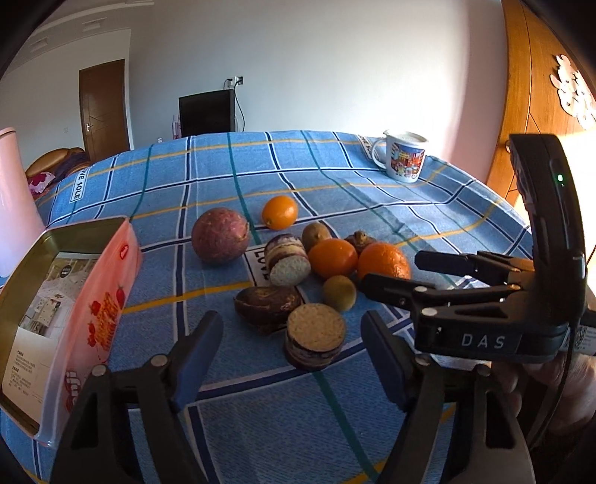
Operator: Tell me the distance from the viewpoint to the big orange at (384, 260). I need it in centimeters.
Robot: 15.3 centimeters
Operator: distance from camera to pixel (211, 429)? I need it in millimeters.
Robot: 89 millimeters
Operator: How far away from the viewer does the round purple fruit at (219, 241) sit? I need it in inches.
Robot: 6.6 inches
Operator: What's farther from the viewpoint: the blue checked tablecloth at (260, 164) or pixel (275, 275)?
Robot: the blue checked tablecloth at (260, 164)
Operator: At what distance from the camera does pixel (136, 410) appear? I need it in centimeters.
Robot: 8.7 centimeters
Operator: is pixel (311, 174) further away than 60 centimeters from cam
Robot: nope
